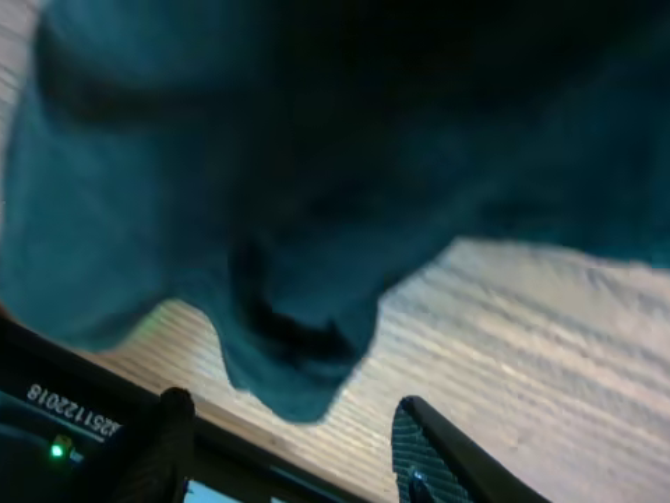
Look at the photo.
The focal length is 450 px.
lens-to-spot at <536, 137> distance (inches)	3.1
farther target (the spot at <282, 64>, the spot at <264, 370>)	spot at <264, 370>
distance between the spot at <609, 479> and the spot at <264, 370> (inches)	5.8
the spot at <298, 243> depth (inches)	3.4
